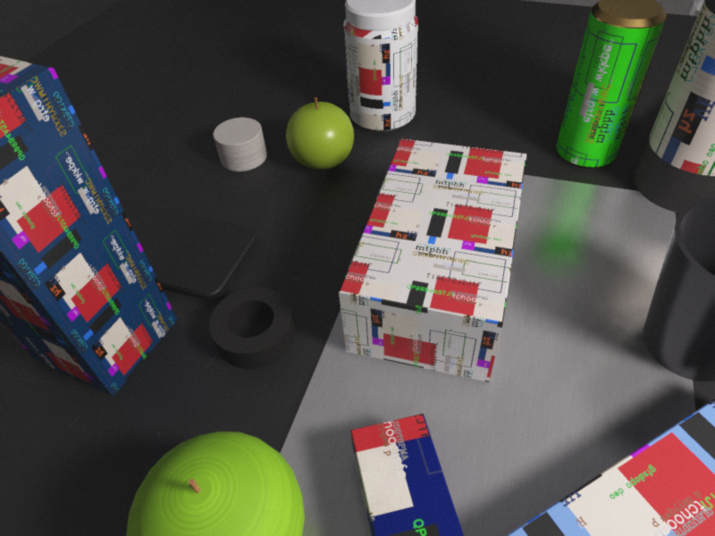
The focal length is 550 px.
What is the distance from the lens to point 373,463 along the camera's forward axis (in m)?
0.289

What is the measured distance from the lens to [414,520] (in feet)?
0.882

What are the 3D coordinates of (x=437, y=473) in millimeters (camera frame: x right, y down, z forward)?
(42, 107, 284)

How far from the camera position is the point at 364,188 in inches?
19.43

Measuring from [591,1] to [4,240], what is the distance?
280.4 centimetres

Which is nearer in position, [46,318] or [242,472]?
[242,472]

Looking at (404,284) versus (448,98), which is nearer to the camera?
(404,284)

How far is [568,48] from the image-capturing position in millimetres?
647

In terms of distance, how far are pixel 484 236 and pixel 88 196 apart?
9.27 inches

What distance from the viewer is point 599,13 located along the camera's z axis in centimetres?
41.0

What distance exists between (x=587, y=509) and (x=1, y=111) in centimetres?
32.6

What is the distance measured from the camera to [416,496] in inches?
10.88

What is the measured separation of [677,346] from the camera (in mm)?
331

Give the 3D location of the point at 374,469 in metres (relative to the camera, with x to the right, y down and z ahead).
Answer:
(0.009, 0.106, 0.287)

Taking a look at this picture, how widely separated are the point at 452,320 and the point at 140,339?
0.210 metres

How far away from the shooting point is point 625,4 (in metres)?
0.414

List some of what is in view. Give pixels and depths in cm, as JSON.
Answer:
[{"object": "jar", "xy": [381, 62], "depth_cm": 49.1}, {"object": "cylinder", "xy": [240, 144], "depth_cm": 49.7}, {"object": "can", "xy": [608, 79], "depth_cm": 42.9}, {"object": "box", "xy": [435, 259], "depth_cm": 34.0}]

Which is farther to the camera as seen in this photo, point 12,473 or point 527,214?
point 527,214
